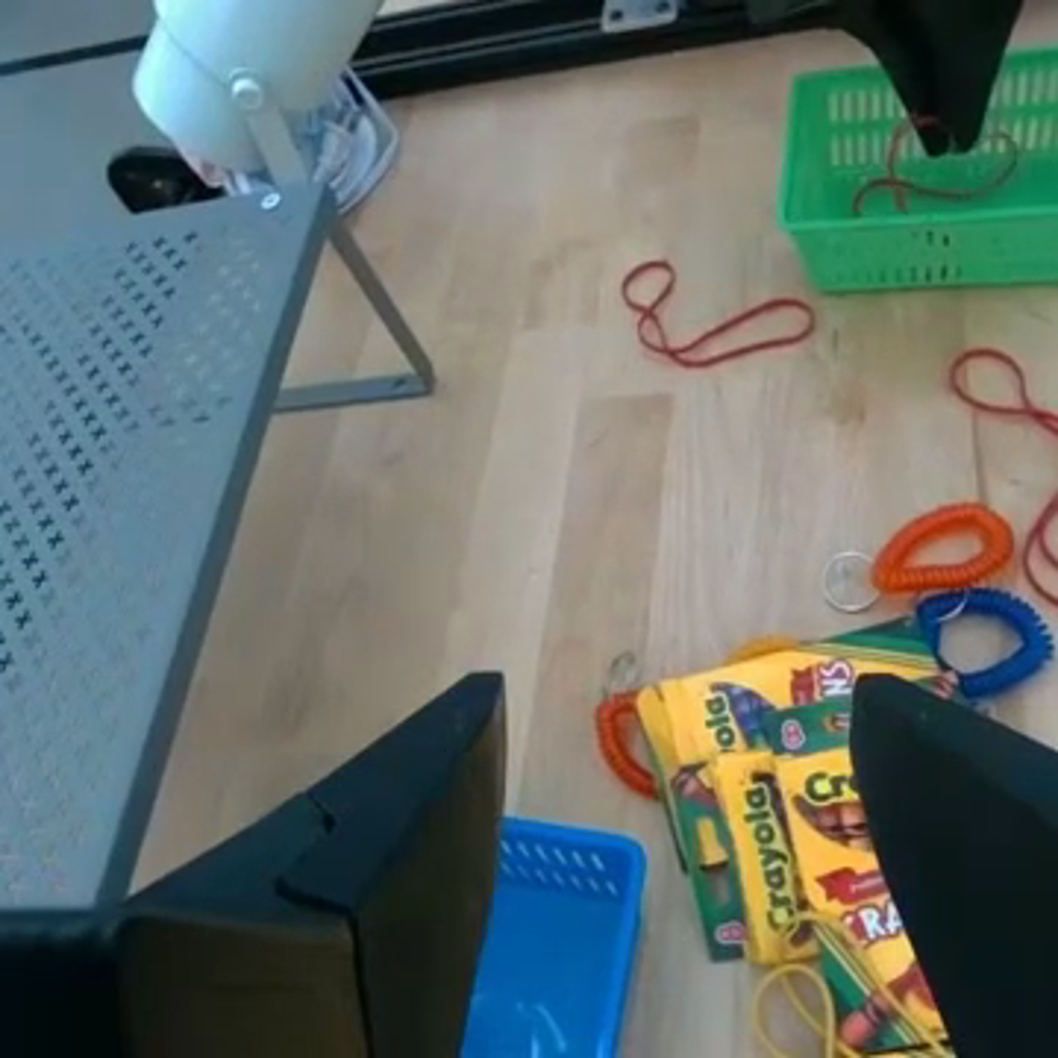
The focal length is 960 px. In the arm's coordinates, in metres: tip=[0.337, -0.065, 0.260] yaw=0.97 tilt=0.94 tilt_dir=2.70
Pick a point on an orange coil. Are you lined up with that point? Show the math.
Orange coil: pixel (962, 518)
Where the gripper would land if lowered vertically: (787, 1005)
Error right in the image ≈ 0.092 m
Error up in the image ≈ 0.182 m
Image right, in the arm's axes = (cos(yaw), sin(yaw)) = (cos(0.97), sin(0.97)) = (0.565, 0.825)
Image up, in the arm's axes = (-sin(yaw), cos(yaw)) = (-0.825, 0.565)
Move = error right * image right + error up * image up = 0.092 * (0.565, 0.825) + 0.182 * (-0.825, 0.565) = (-0.098, 0.179) m
New position = tip + move = (0.337, -0.065) + (-0.098, 0.179) = (0.239, 0.114) m
Length of the move = sqrt((-0.098)^2 + 0.179^2) = 0.204 m
Lined up (within 0.02 m)? 0.204 >= 0.02, so no
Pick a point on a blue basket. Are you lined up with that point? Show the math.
Blue basket: pixel (571, 871)
Where the gripper would land if lowered vertically: (787, 1005)
Error right in the image ≈ -0.071 m
Error up in the image ≈ 0.043 m
Image right, in the arm's axes = (cos(yaw), sin(yaw)) = (cos(0.97), sin(0.97)) = (0.565, 0.825)
Image up, in the arm's axes = (-sin(yaw), cos(yaw)) = (-0.825, 0.565)
Move = error right * image right + error up * image up = -0.071 * (0.565, 0.825) + 0.043 * (-0.825, 0.565) = (-0.076, -0.034) m
New position = tip + move = (0.337, -0.065) + (-0.076, -0.034) = (0.261, -0.099) m
Length of the move = sqrt((-0.076)^2 + (-0.034)^2) = 0.083 m
Lined up (within 0.02 m)? 0.083 >= 0.02, so no
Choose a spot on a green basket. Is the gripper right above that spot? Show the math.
Green basket: pixel (1009, 236)
Where the gripper would land if lowered vertically: (787, 1005)
Error right in the image ≈ 0.133 m
Error up in the image ≈ 0.302 m
Image right, in the arm's axes = (cos(yaw), sin(yaw)) = (cos(0.97), sin(0.97)) = (0.565, 0.825)
Image up, in the arm's axes = (-sin(yaw), cos(yaw)) = (-0.825, 0.565)
Move = error right * image right + error up * image up = 0.133 * (0.565, 0.825) + 0.302 * (-0.825, 0.565) = (-0.174, 0.280) m
New position = tip + move = (0.337, -0.065) + (-0.174, 0.280) = (0.163, 0.215) m
Length of the move = sqrt((-0.174)^2 + 0.280^2) = 0.330 m
Lined up (within 0.02 m)? 0.330 >= 0.02, so no
